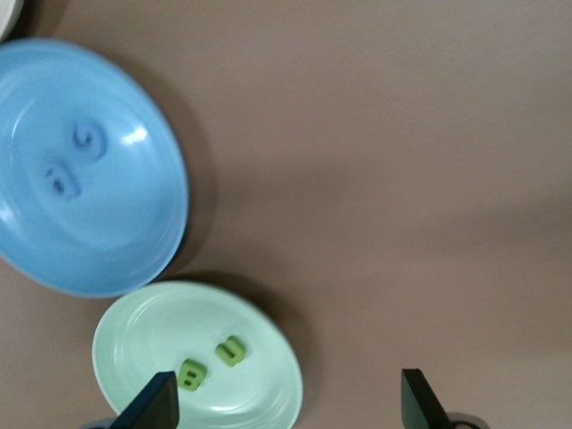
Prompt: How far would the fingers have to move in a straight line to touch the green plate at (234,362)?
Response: Approximately 0.200 m.

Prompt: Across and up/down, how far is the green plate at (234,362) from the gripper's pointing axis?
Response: 0.062 m to the left, 0.075 m down.

